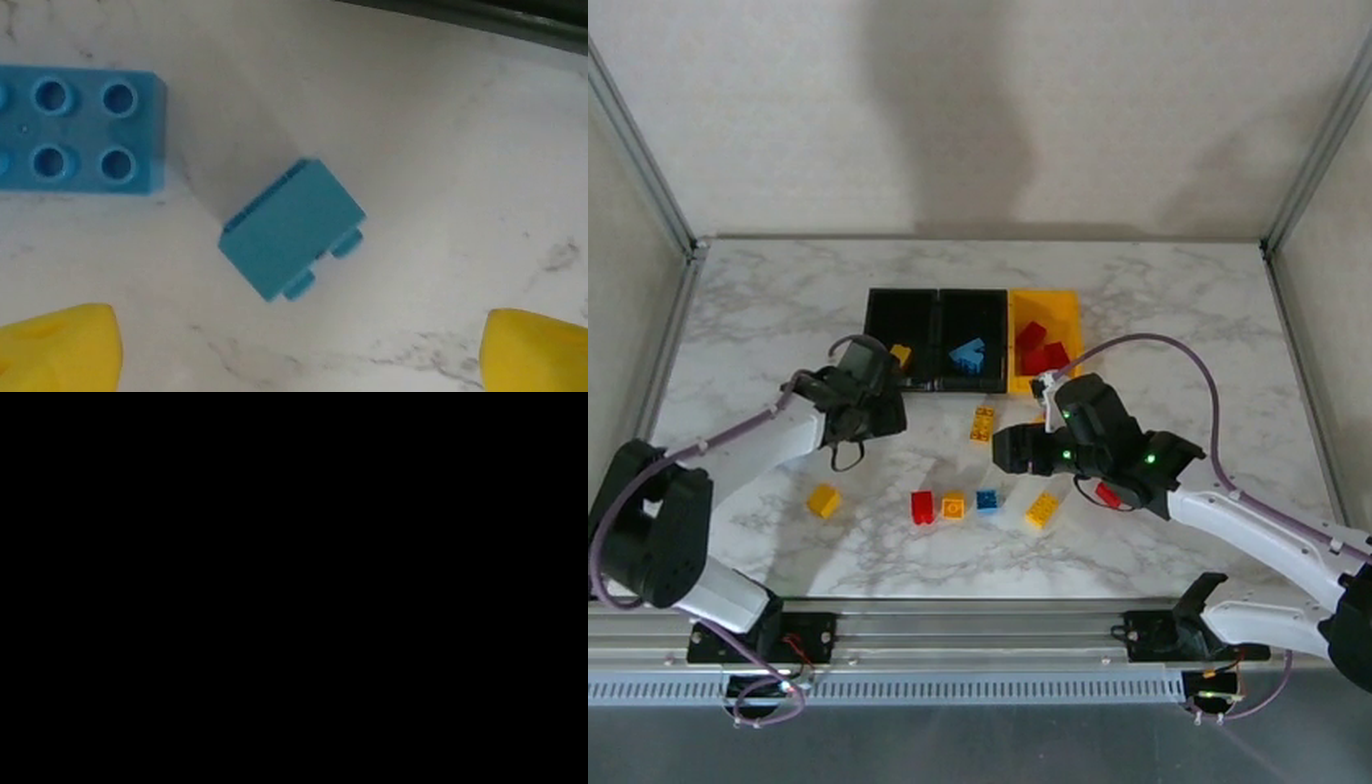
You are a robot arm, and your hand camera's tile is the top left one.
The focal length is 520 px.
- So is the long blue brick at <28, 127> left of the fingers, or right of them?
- I'd say left.
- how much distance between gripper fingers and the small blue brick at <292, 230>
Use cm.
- Something like 3.1 cm.
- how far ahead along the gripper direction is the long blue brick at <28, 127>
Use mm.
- Approximately 46 mm.
